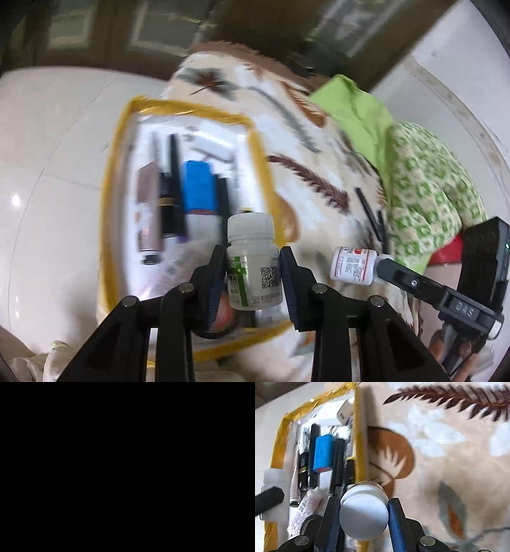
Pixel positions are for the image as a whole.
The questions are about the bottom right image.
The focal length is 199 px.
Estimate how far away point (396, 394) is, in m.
0.320
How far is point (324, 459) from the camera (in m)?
0.317
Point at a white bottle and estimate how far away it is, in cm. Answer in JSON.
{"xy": [364, 515], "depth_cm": 11.0}
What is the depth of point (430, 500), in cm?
22.5
